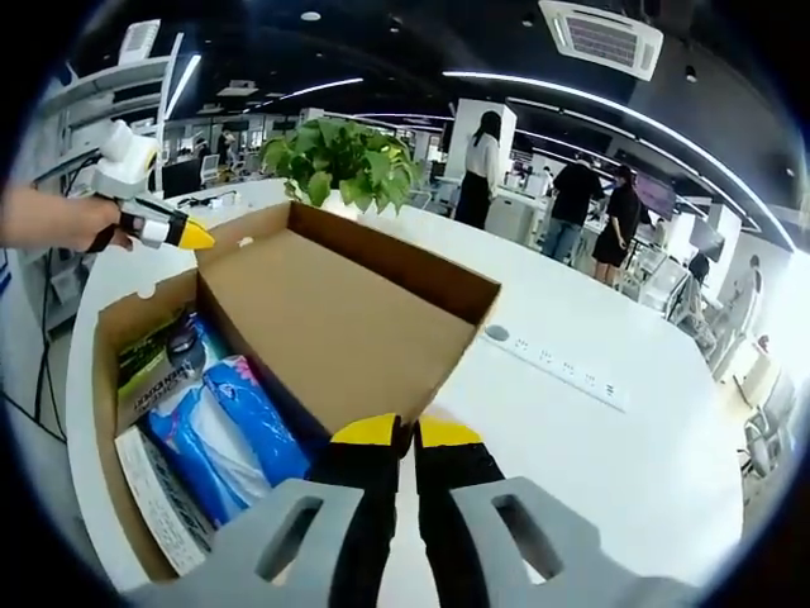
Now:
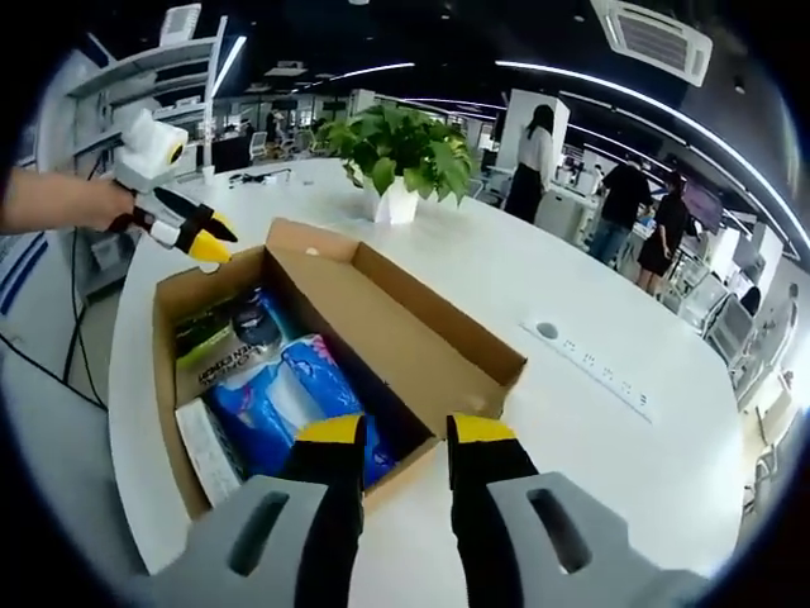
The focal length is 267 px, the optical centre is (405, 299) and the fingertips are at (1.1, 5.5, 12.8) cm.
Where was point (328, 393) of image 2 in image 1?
[250, 414]
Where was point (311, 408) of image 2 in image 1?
[233, 430]
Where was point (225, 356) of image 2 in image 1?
[157, 382]
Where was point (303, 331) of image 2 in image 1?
[227, 352]
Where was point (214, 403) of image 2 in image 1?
[149, 430]
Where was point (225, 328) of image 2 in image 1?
[160, 354]
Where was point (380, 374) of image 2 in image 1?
[297, 391]
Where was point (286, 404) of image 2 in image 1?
[209, 428]
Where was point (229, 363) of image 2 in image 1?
[160, 389]
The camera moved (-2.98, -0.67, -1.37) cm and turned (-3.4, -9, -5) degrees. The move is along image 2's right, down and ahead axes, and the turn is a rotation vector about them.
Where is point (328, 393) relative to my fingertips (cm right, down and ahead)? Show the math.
In image 1: (250, 414)
Lens distortion: too large to triangulate
Estimated depth ~ 17.4 cm
Right of the camera ~ -5.4 cm
Down from the camera ~ 6.6 cm
From the fingertips = (right, down, depth) - fingertips = (-5.4, 6.6, 17.4) - (1.1, 5.5, 12.8) = (-6.5, 1.1, 4.6) cm
Between the fingers? no
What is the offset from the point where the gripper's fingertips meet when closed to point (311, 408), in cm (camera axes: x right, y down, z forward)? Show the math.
In image 1: (233, 430)
Lens distortion: too large to triangulate
Estimated depth ~ 16.0 cm
Right of the camera ~ -6.2 cm
Down from the camera ~ 7.3 cm
From the fingertips = (right, down, depth) - fingertips = (-6.2, 7.3, 16.0) - (1.1, 5.5, 12.8) = (-7.3, 1.8, 3.2) cm
Between the fingers? no
